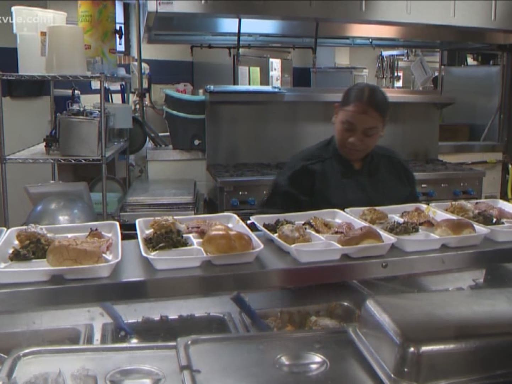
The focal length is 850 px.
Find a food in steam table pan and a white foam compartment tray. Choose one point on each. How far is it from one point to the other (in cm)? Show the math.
Food in steam table pan: pixel (173, 329), depth ≈ 184.8 cm
White foam compartment tray: pixel (424, 234), depth ≈ 173.0 cm
Gap across the image ≈ 57.3 cm
Depth gap = 184.8 - 173.0 = 11.8 cm
Straight-line distance = √(gap across the image² + depth gap²) = √(57.3² + 11.8²) = 58.5 cm
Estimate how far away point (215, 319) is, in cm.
189.5
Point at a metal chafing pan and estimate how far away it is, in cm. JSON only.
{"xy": [275, 358], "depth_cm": 166.1}
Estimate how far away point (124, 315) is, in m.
1.872
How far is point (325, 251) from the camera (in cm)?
159.8
